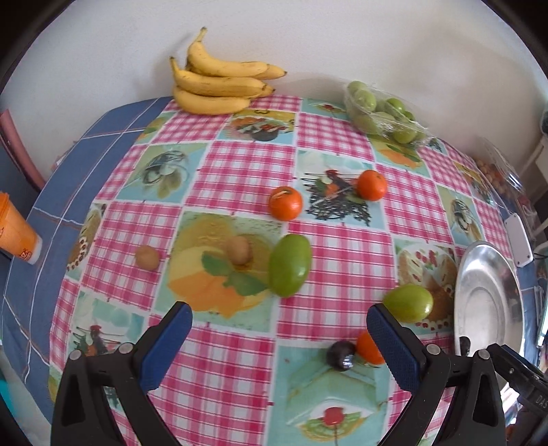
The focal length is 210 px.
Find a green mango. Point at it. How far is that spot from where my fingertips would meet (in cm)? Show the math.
Where the fingertips would meet: at (277, 296), depth ~ 13.1 cm
Green mango: at (290, 262), depth ~ 17.4 cm
Forward = object depth - fingertip depth = 17.4 - 13.1 = 4.3 cm
Right of the fingertips ~ 1.1 cm
Down from the fingertips ~ -1.8 cm
Total distance = sqrt(forward**2 + right**2 + down**2) = sqrt(4.3**2 + 1.1**2 + (-1.8)**2) = 4.8 cm
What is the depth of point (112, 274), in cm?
18.4
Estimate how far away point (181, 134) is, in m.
0.297
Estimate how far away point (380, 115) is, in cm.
27.0
